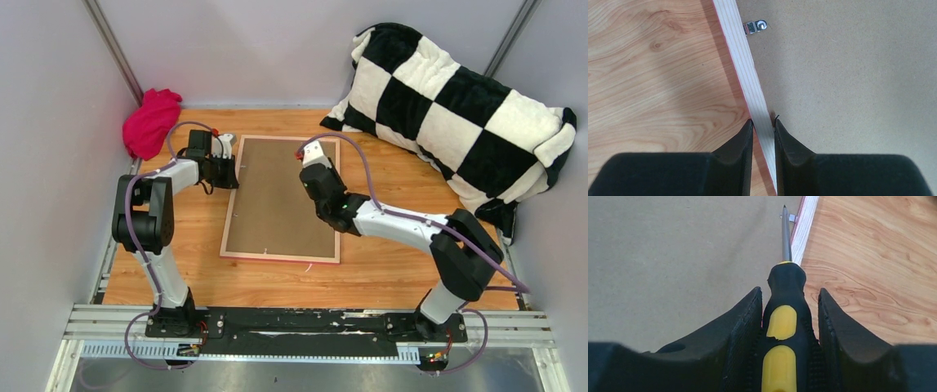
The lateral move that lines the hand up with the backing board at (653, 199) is 4.8 in to the left.
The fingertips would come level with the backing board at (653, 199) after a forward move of 4.6 in.
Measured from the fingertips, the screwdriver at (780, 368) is 2.2 in away.
